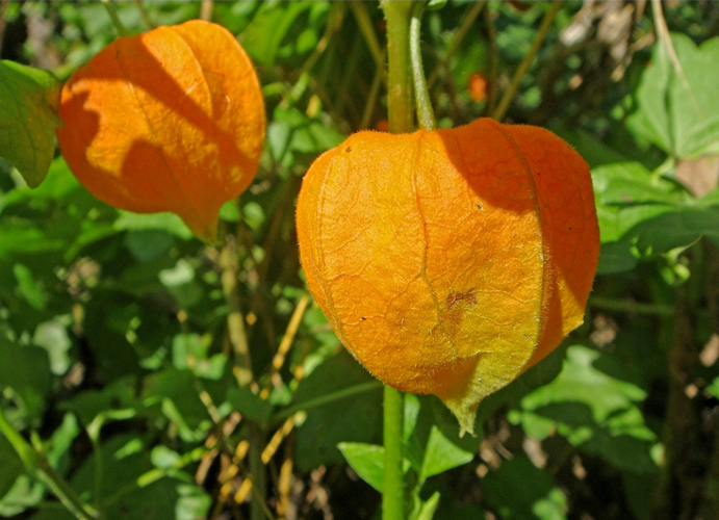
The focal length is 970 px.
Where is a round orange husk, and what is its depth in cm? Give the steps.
Position in the image: (451, 253)
Edge pixels: (301, 253), (597, 253)
Span in the image = 597 − 301 = 296 px
True span ≈ 5.0 cm
Depth = focal length × true span ÷ span in the image = 970 × 5.0 ÷ 296 = 16.4 cm
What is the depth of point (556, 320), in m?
0.170
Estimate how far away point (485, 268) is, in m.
0.161
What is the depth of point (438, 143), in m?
0.165
